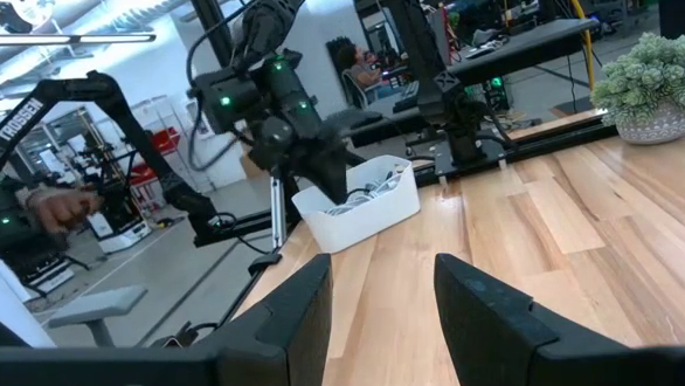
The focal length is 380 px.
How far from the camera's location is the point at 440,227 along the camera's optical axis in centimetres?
54.9

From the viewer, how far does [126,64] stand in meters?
4.637

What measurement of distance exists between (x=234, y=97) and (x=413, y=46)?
1.047ft

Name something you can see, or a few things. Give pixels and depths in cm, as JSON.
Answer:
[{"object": "white bin", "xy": [355, 206], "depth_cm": 57.7}]

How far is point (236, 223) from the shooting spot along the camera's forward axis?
34.96 inches

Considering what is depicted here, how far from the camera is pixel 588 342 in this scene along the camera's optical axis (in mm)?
57

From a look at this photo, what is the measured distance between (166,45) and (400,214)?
4.936 metres

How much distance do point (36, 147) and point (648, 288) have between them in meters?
5.053

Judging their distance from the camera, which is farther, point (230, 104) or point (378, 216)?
point (378, 216)

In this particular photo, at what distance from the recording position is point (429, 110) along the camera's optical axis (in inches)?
26.22

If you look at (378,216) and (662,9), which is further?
(662,9)

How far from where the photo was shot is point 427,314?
390mm

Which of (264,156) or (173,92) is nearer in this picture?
(264,156)

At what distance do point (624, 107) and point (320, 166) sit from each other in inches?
16.75

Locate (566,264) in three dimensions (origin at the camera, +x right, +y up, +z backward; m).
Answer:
(0.228, -0.073, -0.377)

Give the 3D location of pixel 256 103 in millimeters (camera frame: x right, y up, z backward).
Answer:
(-110, 115, -493)

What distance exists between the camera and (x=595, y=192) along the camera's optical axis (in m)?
0.478

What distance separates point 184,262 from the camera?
3483mm
